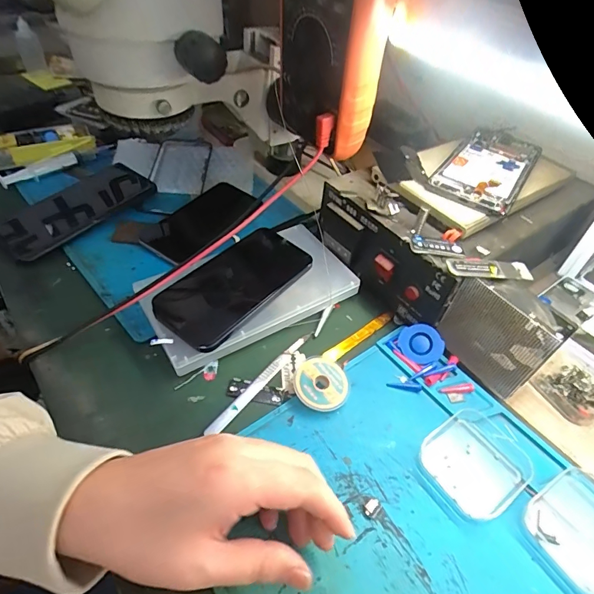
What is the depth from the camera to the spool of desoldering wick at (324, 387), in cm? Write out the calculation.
Opposite edges: (321, 356), (321, 412)
True span across the line of sight ≈ 4.5 cm
Apparent span = 412 - 356 = 56 px
Focal length ≈ 410 px
Distance from the camera = focal length * true span / apparent span = 410 * 4.5 / 56 = 32.9 cm
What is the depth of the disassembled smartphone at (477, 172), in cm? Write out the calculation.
Opposite edges: (432, 174), (509, 211)
True span across the line of sight ≈ 8.3 cm
Apparent span = sqrt((509 - 432)^2 + (211 - 174)^2) = 85 px
Distance from the camera = focal length * true span / apparent span = 410 * 8.3 / 85 = 40.0 cm
